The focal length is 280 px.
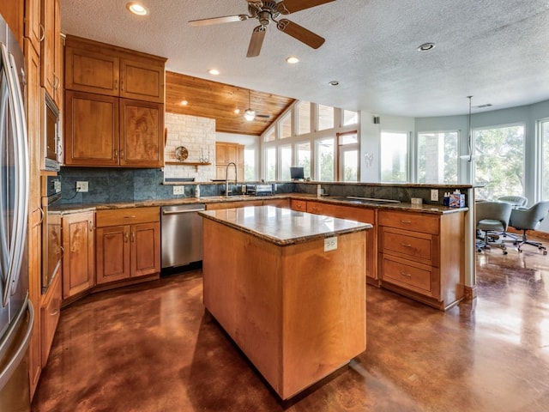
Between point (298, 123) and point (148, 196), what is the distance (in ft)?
20.4

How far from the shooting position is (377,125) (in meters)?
6.63

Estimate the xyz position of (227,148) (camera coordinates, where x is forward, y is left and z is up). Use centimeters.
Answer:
(928, 156, 194)

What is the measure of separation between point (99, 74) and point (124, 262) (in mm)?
1999

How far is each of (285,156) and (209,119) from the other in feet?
8.81

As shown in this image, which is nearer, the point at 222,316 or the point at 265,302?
the point at 265,302

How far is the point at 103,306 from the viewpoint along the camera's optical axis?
100 inches

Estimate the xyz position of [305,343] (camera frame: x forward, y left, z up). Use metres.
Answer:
(1.48, -0.17, -0.73)

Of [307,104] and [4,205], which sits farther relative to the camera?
[307,104]

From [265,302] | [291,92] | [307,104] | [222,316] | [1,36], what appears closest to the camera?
[1,36]

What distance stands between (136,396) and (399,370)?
5.01 feet

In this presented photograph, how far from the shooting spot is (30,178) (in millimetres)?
1347

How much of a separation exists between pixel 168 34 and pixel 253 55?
992 mm

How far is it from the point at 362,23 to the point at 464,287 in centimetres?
271

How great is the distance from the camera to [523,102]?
5.50 m

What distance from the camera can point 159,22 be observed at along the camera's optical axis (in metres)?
2.52

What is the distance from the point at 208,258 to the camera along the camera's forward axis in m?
2.26

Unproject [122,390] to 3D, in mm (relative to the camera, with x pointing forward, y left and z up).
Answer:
(1556, 854, -1032)

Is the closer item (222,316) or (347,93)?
(222,316)

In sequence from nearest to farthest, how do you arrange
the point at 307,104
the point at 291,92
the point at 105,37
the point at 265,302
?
1. the point at 265,302
2. the point at 105,37
3. the point at 291,92
4. the point at 307,104

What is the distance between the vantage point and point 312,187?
4.87m

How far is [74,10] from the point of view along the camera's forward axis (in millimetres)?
2355

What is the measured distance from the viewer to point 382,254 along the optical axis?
294 cm
